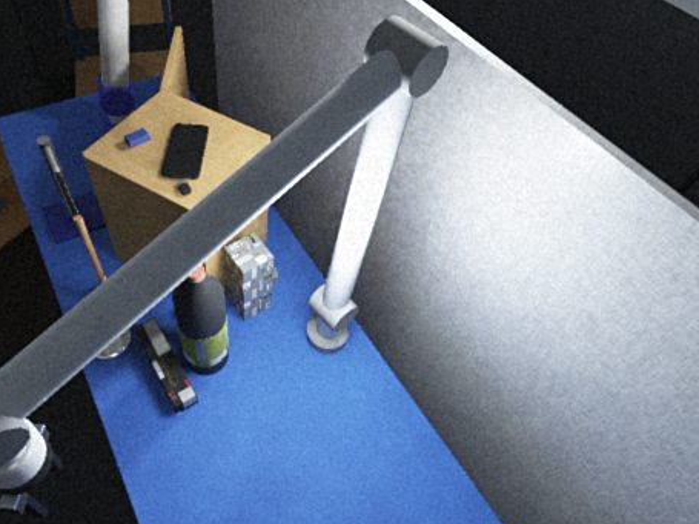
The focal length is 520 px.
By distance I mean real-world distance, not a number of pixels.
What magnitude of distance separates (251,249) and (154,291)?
49.6 cm

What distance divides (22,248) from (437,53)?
2097mm

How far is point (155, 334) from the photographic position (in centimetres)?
103.5

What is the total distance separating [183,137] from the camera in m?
0.945

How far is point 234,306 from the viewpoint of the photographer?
1.137m

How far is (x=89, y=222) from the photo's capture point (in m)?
1.194

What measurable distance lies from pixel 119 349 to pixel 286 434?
1.236 ft

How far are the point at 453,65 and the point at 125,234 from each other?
0.712 metres

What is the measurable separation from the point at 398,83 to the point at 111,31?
0.899 meters

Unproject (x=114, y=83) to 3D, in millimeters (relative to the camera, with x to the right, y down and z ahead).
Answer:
(-596, -453, 1260)

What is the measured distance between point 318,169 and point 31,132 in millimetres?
798

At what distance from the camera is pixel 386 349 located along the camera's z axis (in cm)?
144.2

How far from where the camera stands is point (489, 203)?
882 millimetres

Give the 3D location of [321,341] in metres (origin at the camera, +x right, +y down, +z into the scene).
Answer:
(-0.057, 0.162, 1.089)

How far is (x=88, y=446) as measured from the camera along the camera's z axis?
5.590 ft

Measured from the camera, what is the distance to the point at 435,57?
58.1 cm

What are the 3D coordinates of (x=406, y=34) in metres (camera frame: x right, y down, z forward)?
(0.064, -0.254, 0.575)

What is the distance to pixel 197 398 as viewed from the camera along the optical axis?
99.8 cm
